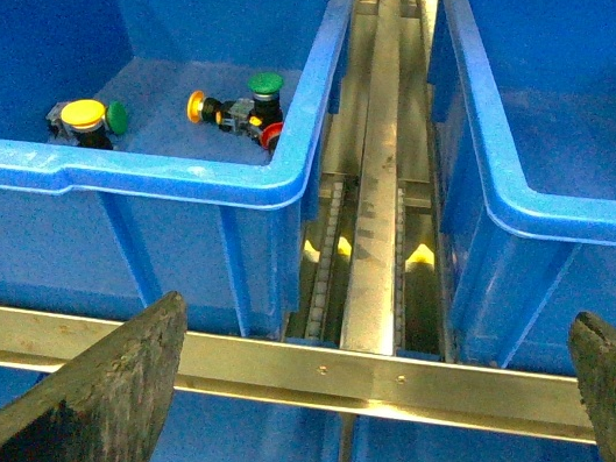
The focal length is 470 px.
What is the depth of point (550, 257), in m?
0.246
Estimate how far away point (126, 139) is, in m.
0.540
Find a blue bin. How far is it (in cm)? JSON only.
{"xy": [140, 20], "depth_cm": 64.3}
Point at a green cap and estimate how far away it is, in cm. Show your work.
Location: (117, 118)
Opposite edges: (117, 101), (117, 134)
Size in pixels = 134 - 101 = 33 px
Real size: about 4.0 cm
Distance = focal length * real size / size in pixels = 470 * 4.0 / 33 = 57.0 cm
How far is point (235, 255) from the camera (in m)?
0.272
